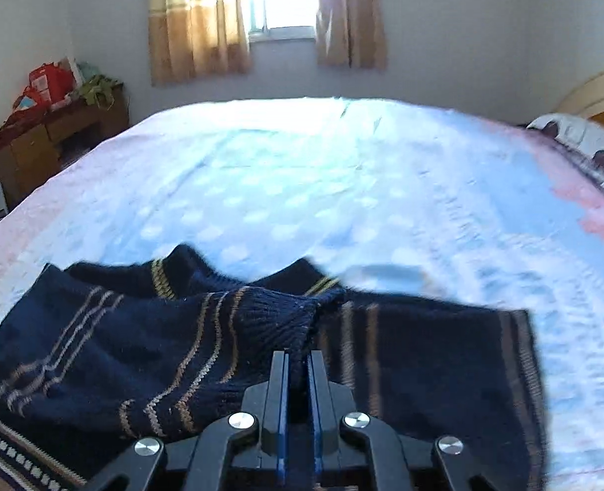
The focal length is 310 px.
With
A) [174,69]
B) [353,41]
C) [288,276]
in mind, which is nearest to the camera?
[288,276]

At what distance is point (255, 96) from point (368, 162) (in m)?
1.65

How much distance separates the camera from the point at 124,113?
1987 mm

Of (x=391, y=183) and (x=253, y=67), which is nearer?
(x=391, y=183)

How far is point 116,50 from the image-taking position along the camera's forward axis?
67.69 inches

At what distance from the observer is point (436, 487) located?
0.05 metres

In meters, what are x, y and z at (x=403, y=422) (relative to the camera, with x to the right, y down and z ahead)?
(0.063, 0.105, 0.157)

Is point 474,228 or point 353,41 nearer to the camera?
point 474,228

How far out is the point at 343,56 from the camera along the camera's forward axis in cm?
155.9

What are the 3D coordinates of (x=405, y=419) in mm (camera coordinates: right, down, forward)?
(64, 103, 158)

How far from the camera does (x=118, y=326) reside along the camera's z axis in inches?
8.36

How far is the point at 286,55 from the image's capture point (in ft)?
5.50

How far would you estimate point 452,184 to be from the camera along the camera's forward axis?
1.413 feet

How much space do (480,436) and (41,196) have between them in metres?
0.88

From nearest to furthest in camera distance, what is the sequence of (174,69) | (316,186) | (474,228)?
(474,228) → (316,186) → (174,69)

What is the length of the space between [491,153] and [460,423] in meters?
0.62

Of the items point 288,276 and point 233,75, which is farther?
point 233,75

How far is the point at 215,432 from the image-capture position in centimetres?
6.6

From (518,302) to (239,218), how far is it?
326 mm

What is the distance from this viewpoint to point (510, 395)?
0.15 meters

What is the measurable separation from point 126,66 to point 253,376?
2.57m

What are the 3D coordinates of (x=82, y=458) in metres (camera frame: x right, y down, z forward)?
(-0.146, 0.136, 0.127)

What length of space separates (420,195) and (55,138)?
207.5 cm
